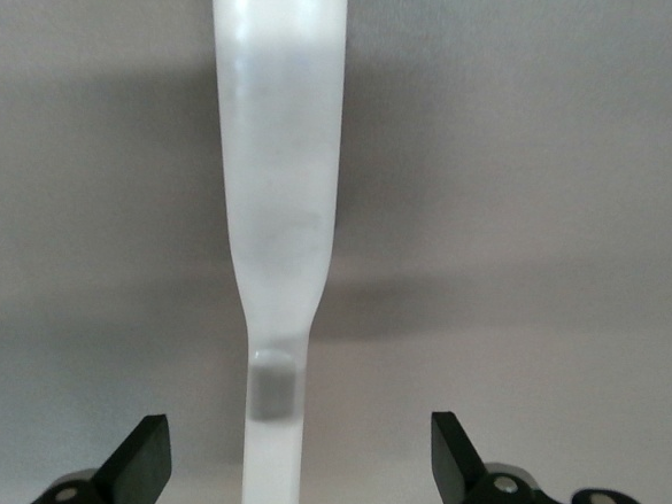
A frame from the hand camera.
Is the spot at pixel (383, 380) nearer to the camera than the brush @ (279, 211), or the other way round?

The brush @ (279, 211) is closer to the camera.

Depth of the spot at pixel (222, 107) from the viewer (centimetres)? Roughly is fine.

15 centimetres or so.

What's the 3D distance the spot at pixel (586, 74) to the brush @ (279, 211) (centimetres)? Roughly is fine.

Looks like 13 centimetres.

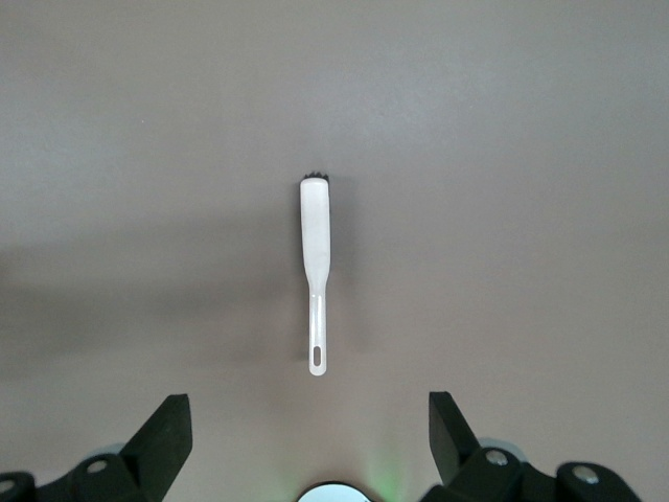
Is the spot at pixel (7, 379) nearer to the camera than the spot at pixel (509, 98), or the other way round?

The spot at pixel (509, 98) is closer to the camera.

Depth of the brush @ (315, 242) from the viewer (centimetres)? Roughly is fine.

58 centimetres or so.

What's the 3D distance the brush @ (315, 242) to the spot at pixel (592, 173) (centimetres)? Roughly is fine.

Looks like 42 centimetres.

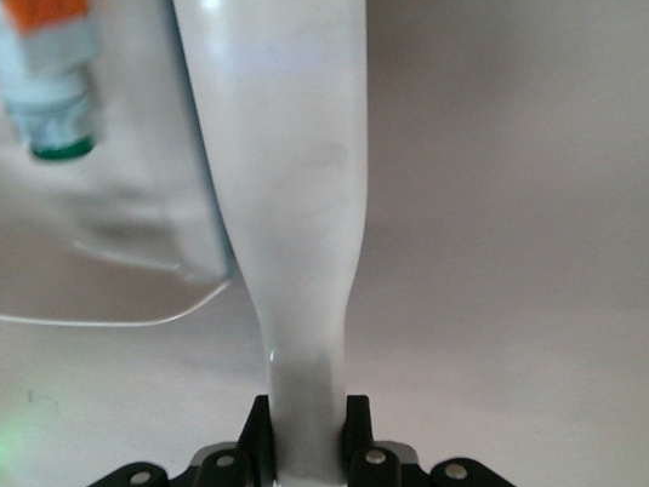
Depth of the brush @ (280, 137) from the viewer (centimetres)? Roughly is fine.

12 centimetres or so.

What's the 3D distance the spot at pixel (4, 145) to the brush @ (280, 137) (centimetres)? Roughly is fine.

Looks like 17 centimetres.

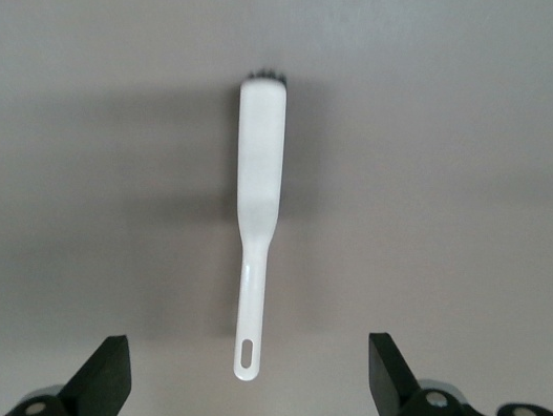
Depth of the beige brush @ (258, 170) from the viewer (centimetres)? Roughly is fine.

36 centimetres or so.

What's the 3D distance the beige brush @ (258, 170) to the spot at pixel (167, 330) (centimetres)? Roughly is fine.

Looks like 24 centimetres.

